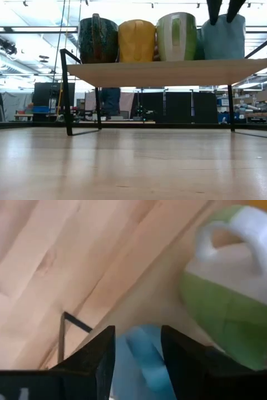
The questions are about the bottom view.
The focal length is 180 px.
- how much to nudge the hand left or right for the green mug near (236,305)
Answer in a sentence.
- To line the gripper up with the green mug near (236,305), it needs to move 0.054 metres to the right.
